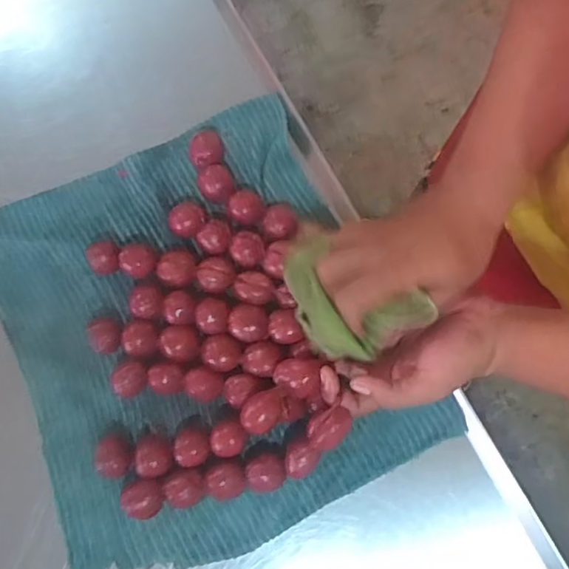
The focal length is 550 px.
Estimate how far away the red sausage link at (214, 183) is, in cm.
54.2
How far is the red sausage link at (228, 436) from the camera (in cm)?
49.5
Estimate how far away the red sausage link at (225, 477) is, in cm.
49.8
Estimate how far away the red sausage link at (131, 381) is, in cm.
50.9
